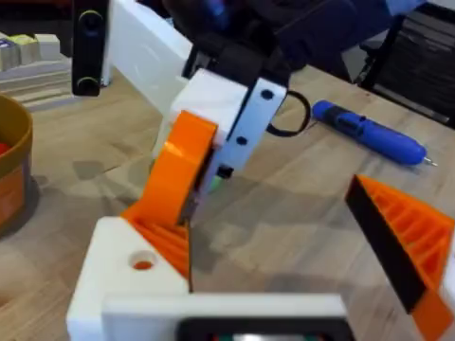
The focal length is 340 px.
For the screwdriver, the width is 41 mm.
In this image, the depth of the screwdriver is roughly 598 mm.
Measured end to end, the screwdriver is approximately 243 mm.
